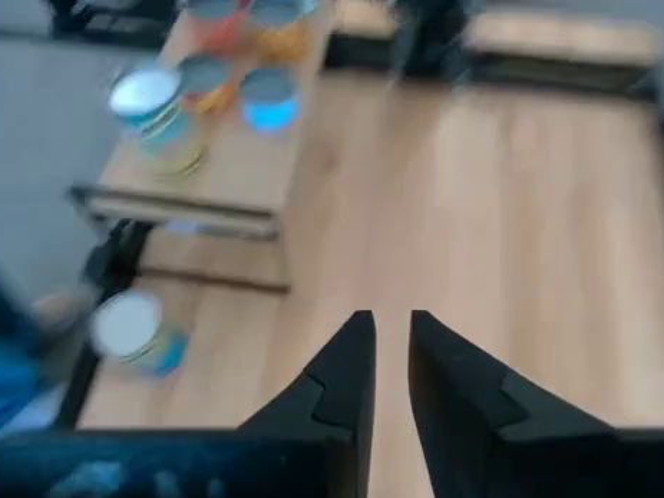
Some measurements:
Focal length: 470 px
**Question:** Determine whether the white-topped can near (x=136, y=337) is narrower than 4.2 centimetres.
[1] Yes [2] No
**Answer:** 2

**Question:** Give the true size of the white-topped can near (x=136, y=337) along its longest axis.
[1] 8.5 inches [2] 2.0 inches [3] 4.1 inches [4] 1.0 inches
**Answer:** 3

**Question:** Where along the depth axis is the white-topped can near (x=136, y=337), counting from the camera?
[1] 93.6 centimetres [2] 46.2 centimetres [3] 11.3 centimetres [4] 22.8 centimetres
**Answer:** 2

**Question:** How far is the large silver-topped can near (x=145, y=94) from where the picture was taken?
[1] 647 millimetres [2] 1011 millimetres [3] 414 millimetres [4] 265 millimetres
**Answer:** 3

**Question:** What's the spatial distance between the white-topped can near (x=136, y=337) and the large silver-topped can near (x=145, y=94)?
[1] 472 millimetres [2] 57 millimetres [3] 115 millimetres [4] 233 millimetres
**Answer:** 4

